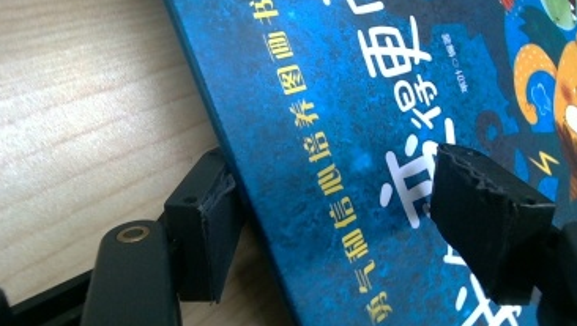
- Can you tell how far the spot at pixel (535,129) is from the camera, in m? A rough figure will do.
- 0.14 m
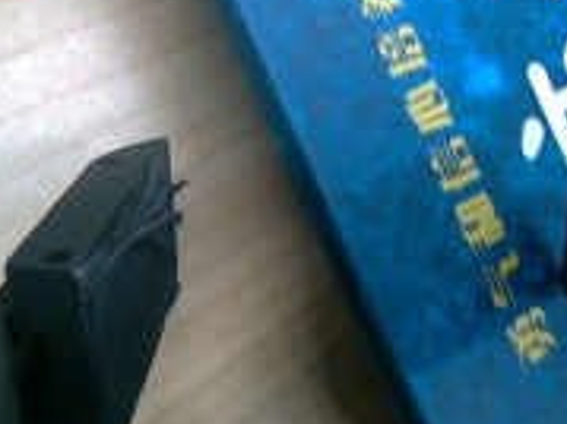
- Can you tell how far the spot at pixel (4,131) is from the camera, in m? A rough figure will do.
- 0.11 m
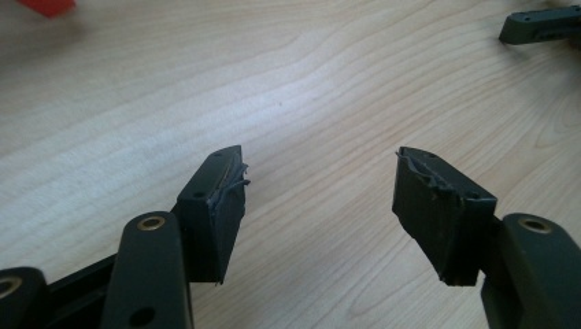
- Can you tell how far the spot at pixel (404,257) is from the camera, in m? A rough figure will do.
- 0.15 m
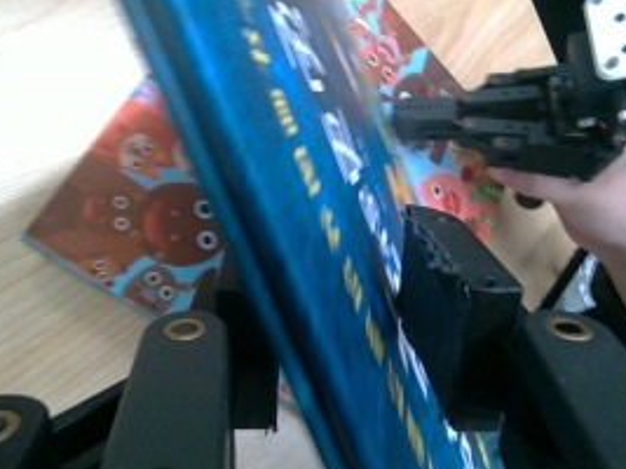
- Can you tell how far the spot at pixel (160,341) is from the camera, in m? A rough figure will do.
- 0.07 m
